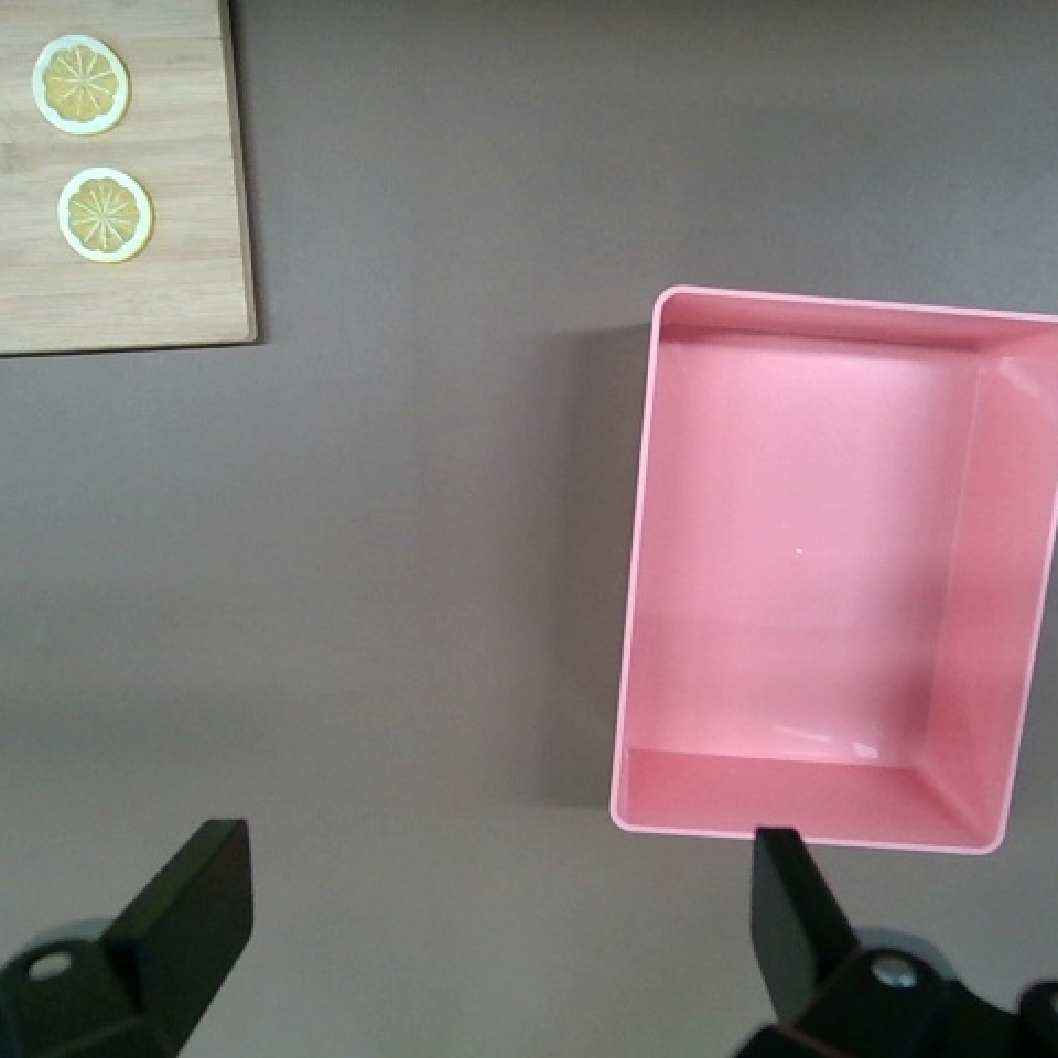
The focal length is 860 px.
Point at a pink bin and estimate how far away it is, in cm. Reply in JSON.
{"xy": [851, 474], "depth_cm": 58.3}
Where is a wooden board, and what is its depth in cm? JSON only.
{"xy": [34, 296], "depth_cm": 56.1}
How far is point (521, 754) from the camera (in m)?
0.62
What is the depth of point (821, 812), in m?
0.55
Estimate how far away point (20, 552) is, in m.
0.60
